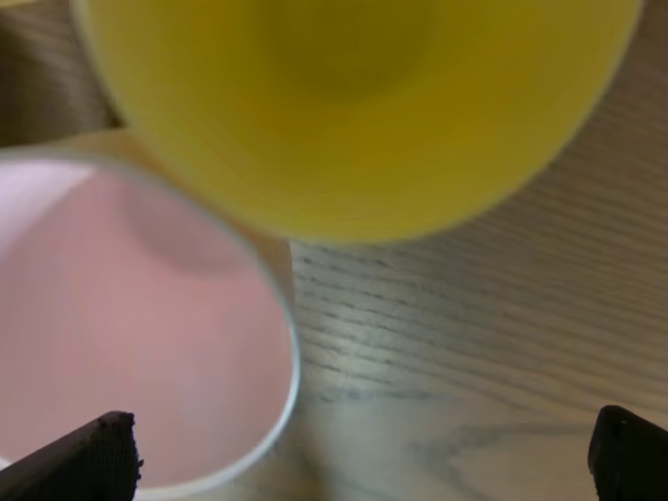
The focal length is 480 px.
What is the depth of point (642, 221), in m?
0.17
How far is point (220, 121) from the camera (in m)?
0.09
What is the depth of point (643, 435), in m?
0.07
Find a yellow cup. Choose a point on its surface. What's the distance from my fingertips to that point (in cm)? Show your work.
Where the fingertips would meet: pixel (350, 434), depth ≈ 9.5 cm
Yellow cup: pixel (353, 118), depth ≈ 14.5 cm
Ahead = object depth − fingertip depth = 14.5 − 9.5 = 5.0 cm
Right of the fingertips ≈ 0.0 cm
Down from the fingertips ≈ -7.8 cm
Straight-line distance = √(ahead² + right² + down²) = √(5.0² + 0.0² + (-7.8)²) = 9.3 cm
